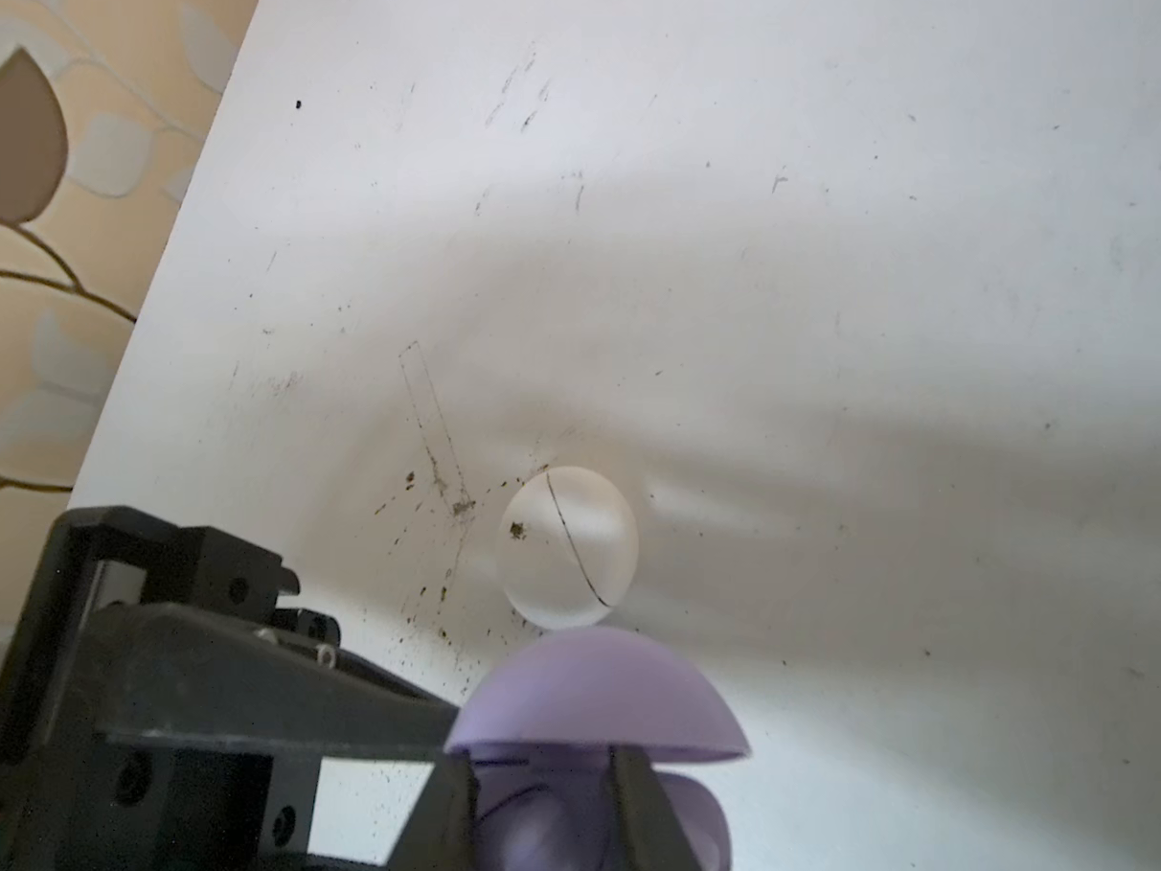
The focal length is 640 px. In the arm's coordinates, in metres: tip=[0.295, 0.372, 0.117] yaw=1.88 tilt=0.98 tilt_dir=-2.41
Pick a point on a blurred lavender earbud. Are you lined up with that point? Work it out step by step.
Blurred lavender earbud: pixel (531, 843)
Spot straight below the gripper: (535, 788)
Error right in the image ≈ 0.000 m
Error up in the image ≈ -0.006 m
Image right, in the arm's axes = (cos(yaw), sin(yaw)) = (cos(1.88), sin(1.88)) = (-0.304, 0.953)
Image up, in the arm's axes = (-sin(yaw), cos(yaw)) = (-0.953, -0.304)
Move = error right × image right + error up × image up = 0.000 × (-0.304, 0.953) + (-0.006) × (-0.953, -0.304) = (0.006, 0.002) m
Target = tip + move = (0.295, 0.372) + (0.006, 0.002) = (0.301, 0.374) m
Distance to move = √(0.006² + 0.002²) = 0.006 m
Lined up (within 0.02 m)? 0.006 < 0.02, so yes
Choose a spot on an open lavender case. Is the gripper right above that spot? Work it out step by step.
Open lavender case: pixel (596, 695)
Spot straight below the gripper: (535, 788)
Error right in the image ≈ 0.010 m
Error up in the image ≈ 0.012 m
Image right, in the arm's axes = (cos(yaw), sin(yaw)) = (cos(1.88), sin(1.88)) = (-0.304, 0.953)
Image up, in the arm's axes = (-sin(yaw), cos(yaw)) = (-0.953, -0.304)
Move = error right × image right + error up × image up = 0.010 × (-0.304, 0.953) + 0.012 × (-0.953, -0.304) = (-0.014, 0.006) m
Target = tip + move = (0.295, 0.372) + (-0.014, 0.006) = (0.281, 0.378) m
Distance to move = √((-0.014)² + 0.006²) = 0.015 m
Lined up (within 0.02 m)? 0.015 < 0.02, so yes
